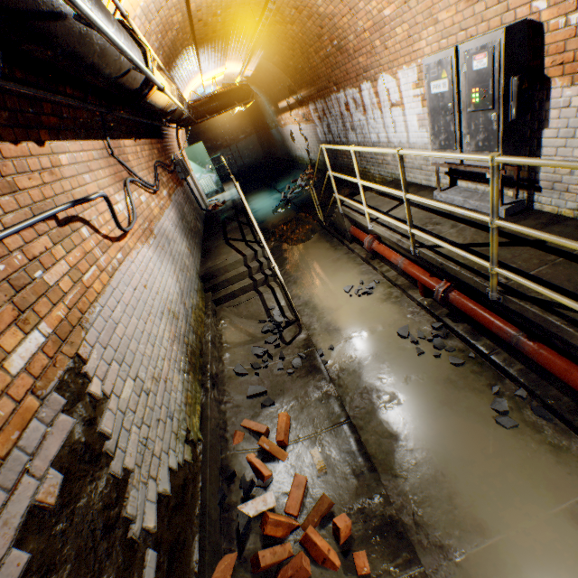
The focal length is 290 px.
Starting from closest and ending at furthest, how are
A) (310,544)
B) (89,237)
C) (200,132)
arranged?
(310,544), (89,237), (200,132)

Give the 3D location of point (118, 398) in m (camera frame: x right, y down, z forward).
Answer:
(-1.20, 0.77, 2.03)

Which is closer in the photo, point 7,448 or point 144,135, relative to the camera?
point 7,448

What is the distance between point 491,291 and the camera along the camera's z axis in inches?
107

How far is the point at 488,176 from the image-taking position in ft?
13.0

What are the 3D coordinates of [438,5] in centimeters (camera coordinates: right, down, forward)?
(175, -332, 339)

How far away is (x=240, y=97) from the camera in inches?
337

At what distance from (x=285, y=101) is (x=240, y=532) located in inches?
492

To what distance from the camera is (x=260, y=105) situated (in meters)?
16.2

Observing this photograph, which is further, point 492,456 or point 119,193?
point 119,193

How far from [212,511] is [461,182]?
5230mm

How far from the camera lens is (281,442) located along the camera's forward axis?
3.01m

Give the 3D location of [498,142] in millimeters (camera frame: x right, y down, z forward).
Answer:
(2358, -1648, 3246)

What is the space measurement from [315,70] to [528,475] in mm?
8502

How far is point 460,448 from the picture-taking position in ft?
8.72

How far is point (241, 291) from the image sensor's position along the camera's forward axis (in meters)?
5.45

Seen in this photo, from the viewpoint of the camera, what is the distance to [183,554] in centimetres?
198

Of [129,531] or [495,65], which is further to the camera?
[495,65]

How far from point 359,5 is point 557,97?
322 cm

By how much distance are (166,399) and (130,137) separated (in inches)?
159

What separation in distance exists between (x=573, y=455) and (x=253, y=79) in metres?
13.6

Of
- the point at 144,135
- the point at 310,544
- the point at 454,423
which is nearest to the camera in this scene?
the point at 310,544

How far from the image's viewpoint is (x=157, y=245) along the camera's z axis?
4.13m
